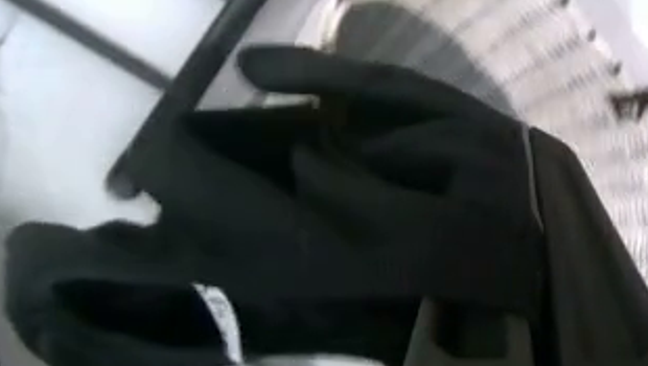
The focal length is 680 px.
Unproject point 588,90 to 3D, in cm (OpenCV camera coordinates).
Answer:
(23.0, -8.1, 56.3)

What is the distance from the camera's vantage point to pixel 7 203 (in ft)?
2.565

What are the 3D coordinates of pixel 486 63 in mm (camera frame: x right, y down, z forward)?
(156, -116, 639)

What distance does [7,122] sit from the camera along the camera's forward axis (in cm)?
79.0

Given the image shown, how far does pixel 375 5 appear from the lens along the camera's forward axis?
2.062ft

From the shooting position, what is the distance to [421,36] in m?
0.661

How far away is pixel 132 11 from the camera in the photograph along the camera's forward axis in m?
0.847

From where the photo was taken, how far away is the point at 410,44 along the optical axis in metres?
0.675

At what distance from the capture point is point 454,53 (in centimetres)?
65.7

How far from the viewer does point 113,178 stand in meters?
0.811

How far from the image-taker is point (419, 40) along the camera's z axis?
26.18 inches
